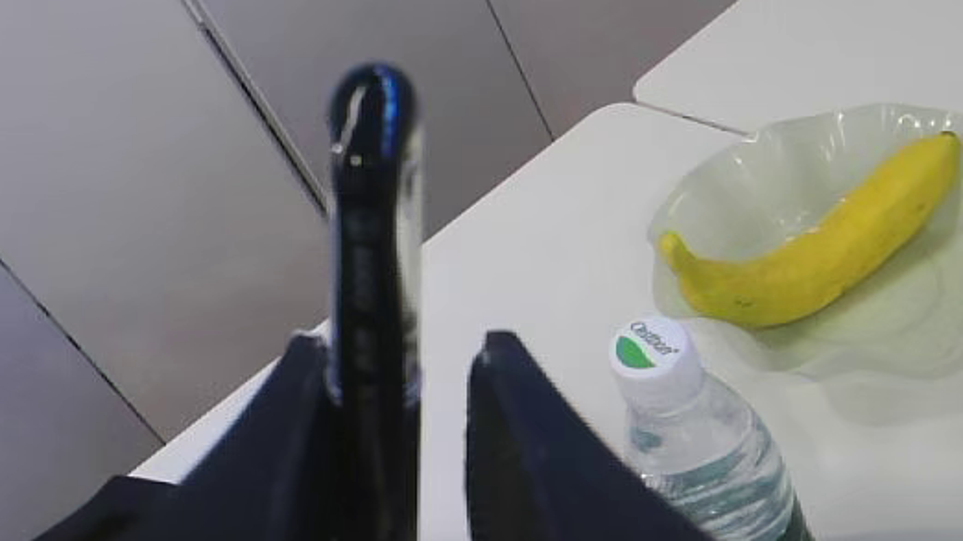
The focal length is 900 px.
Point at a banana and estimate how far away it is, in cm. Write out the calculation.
Location: (818, 250)
Opposite edges: (683, 294), (943, 198)
Span in the image = sqrt((943 - 683)^2 + (294 - 198)^2) = 277 px
Actual span ≈ 16.9 cm
Distance = focal length * actual span / span in the image = 900 * 16.9 / 277 = 54.9 cm
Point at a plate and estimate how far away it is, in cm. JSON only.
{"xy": [772, 141], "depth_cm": 62.0}
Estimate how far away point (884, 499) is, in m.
0.44
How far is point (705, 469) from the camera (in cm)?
35.9
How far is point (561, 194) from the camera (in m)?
0.77
